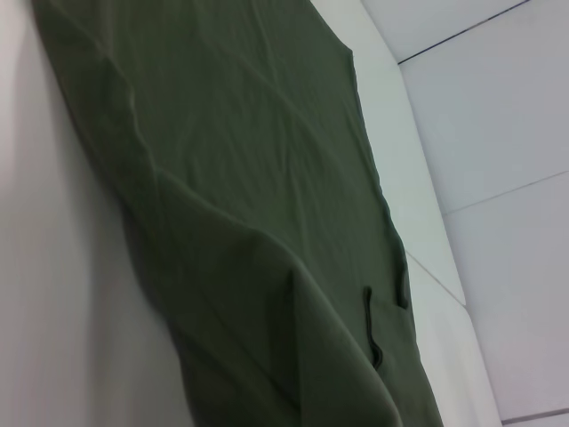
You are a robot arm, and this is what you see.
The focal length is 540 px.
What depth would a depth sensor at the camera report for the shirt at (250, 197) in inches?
Roughly 14.6 in.
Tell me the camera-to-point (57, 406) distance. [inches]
7.8 in or so.
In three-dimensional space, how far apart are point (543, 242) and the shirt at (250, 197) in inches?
Straight line: 28.3 in.
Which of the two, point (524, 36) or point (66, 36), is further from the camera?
Point (524, 36) is farther.
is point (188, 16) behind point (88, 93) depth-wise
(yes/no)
yes
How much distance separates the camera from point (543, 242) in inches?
Roughly 36.1 in from the viewpoint.
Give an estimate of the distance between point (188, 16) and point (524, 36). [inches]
The distance is about 35.2 in.
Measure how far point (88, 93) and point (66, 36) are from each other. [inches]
Straight line: 1.2 in.
